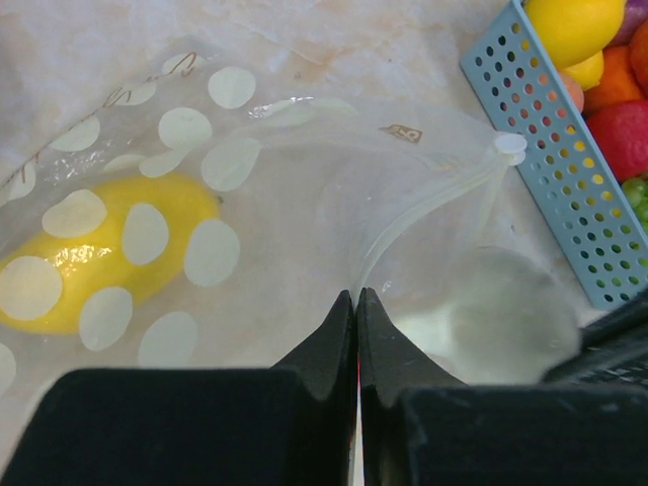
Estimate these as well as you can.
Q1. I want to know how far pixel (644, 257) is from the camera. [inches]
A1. 12.4

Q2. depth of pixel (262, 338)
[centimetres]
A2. 28.9

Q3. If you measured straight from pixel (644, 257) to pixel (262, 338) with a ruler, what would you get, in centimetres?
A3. 29.1

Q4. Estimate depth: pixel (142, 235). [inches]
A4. 9.8

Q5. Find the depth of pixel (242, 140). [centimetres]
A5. 30.9

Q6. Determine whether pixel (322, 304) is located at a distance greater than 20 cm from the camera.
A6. yes

